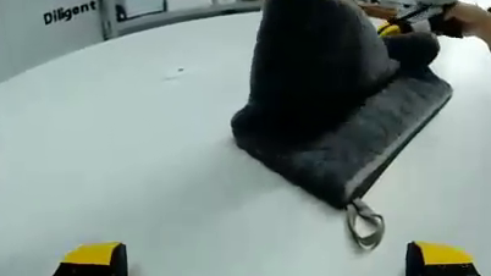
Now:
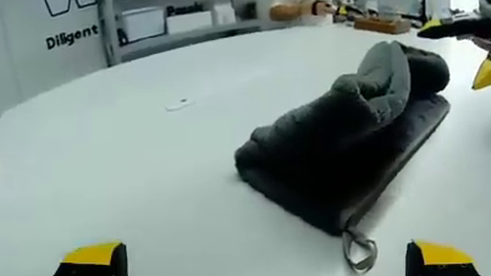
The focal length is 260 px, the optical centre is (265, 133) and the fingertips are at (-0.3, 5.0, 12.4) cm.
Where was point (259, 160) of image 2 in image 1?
[257, 125]
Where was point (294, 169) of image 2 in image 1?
[296, 136]
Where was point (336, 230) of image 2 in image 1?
[341, 203]
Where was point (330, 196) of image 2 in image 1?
[332, 165]
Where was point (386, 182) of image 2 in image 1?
[391, 157]
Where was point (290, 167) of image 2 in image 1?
[288, 133]
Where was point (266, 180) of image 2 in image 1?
[265, 147]
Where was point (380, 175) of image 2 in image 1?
[383, 149]
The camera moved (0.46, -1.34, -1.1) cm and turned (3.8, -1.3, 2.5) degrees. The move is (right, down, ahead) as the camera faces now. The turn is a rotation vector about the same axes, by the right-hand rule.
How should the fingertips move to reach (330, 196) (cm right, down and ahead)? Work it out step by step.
Match in image 1: (332, 165)
Lens distortion: too large to triangulate
Depth: about 18.0 cm
Right of the camera: about 4.7 cm
Down from the camera: about 4.5 cm
Offset = (right, down, depth) - fingertips = (4.7, 4.5, 18.0) - (-0.3, 5.0, 12.4) = (5.0, -0.5, 5.6) cm
Between the fingers? no
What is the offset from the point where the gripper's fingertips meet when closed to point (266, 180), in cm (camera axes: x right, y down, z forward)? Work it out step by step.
Match in image 1: (265, 147)
Lens distortion: small
With the camera's turn undone = (265, 147) rotated by (-3.8, 1.3, -2.5) degrees = (272, 164)
Parallax in y = 164 - 180 = -16 px
Pixels from centre = 164 - 133 = 31 px
Depth = (focal length * move down - pixels from centre * move ahead) / parallax = (260 * (-1.34) - 31 * (-1.1)) / (-16) = (-348.4 - (-34.1)) / (-16) = -314.3 / (-16) = 19.6 cm
Right of the camera = (x - centre x) * depth / focal length = (266 - 265) * 19.6 / 260 = 0.1 cm
Down from the camera = (y - centre y) * depth / focal length = (180 - 133) * 19.6 / 260 = 3.5 cm
Offset = (right, down, depth) - fingertips = (0.1, 3.5, 19.6) - (-0.3, 5.0, 12.4) = (0.4, -1.5, 7.2) cm
Between the fingers? no
